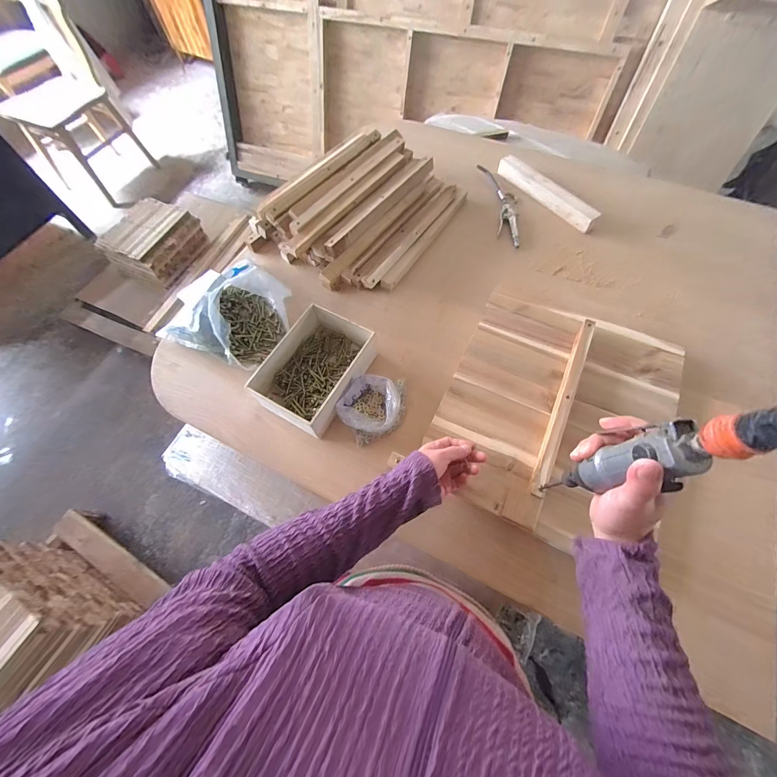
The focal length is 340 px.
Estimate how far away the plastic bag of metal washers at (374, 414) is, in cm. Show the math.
Opposite edges: (367, 374), (367, 444)
Real size ≈ 11.9 cm
Apparent size = 444 − 374 = 70 px
Depth = focal length × real size / apparent size = 340 × 11.9 / 70 = 57.8 cm
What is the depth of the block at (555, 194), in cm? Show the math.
Opposite edges: (500, 160), (593, 225)
Real size ≈ 26.9 cm
Apparent size = √((593 − 500)² + (225 − 160)²) = 113 px
Depth = focal length × real size / apparent size = 340 × 26.9 / 113 = 80.9 cm
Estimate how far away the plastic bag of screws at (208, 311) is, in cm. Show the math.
Opposite edges: (182, 289), (279, 340)
Real size ≈ 20.3 cm
Apparent size = √((279 − 182)² + (340 − 289)²) = 110 px
Depth = focal length × real size / apparent size = 340 × 20.3 / 110 = 62.7 cm
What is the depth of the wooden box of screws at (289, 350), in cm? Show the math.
Opposite edges: (345, 318), (279, 417)
Real size ≈ 20.8 cm
Apparent size = √((345 − 279)² + (417 − 318)²) = 119 px
Depth = focal length × real size / apparent size = 340 × 20.8 / 119 = 59.4 cm
